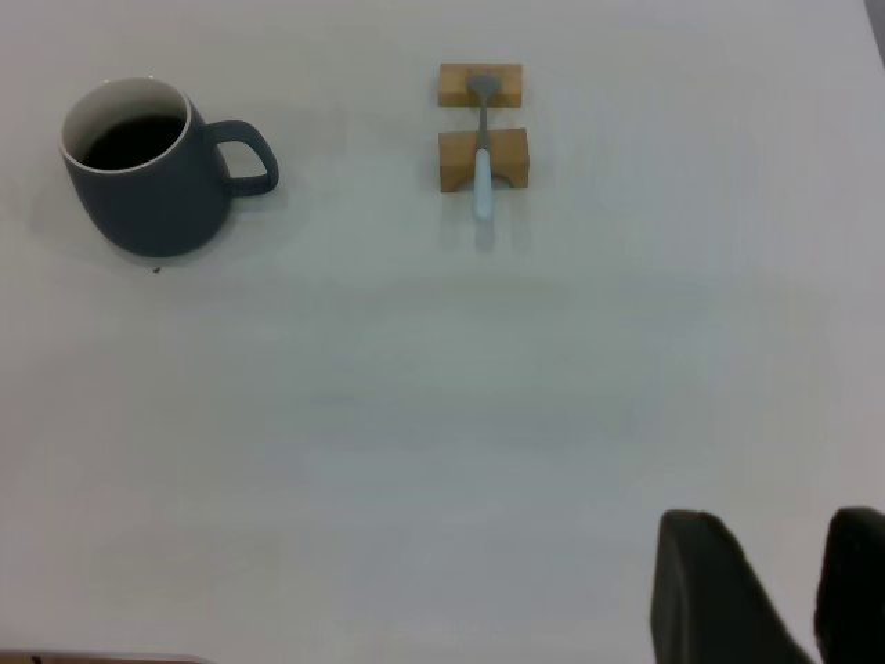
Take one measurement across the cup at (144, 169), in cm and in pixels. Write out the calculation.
True span ~ 9.9 cm
Edge pixels: (88, 214), (204, 122)
Apparent span = sqrt((204 - 88)**2 + (214 - 122)**2) = 148 px
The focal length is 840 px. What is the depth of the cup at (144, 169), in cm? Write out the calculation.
Depth = focal length * true span / apparent span = 840 * 9.9 / 148 = 56.2 cm
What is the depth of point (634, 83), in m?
0.635
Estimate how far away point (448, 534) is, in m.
0.472
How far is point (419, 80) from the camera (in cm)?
64.2
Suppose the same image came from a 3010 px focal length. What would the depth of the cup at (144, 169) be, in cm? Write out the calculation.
Depth = focal length * true span / apparent span = 3010 * 9.9 / 148 = 201.3 cm
